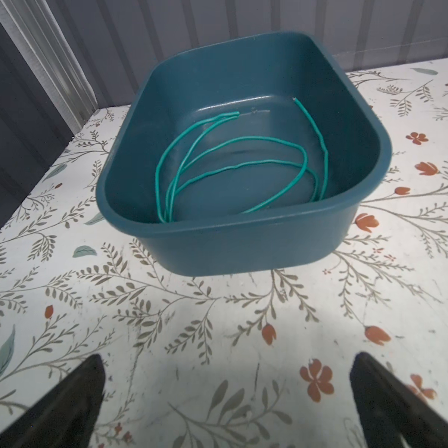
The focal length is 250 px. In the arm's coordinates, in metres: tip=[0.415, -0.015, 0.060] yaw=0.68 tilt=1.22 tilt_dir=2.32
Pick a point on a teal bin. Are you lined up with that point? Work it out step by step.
Teal bin: at (245, 75)
Spot straight below the gripper: (242, 397)
Gap right in the picture: about 0.024 m
Gap up in the picture: about 0.283 m
Picture right, in the arm's axes = (cos(yaw), sin(yaw)) = (cos(0.68), sin(0.68)) = (0.778, 0.629)
Picture up, in the arm's axes = (-sin(yaw), cos(yaw)) = (-0.629, 0.778)
Move = gap right * picture right + gap up * picture up = 0.024 * (0.778, 0.629) + 0.283 * (-0.629, 0.778) = (-0.159, 0.235) m
Goal = tip + move = (0.415, -0.015) + (-0.159, 0.235) = (0.256, 0.220) m
Distance to move = sqrt((-0.159)^2 + 0.235^2) = 0.284 m
Lined up (within 0.02 m)? 0.284 >= 0.02, so no
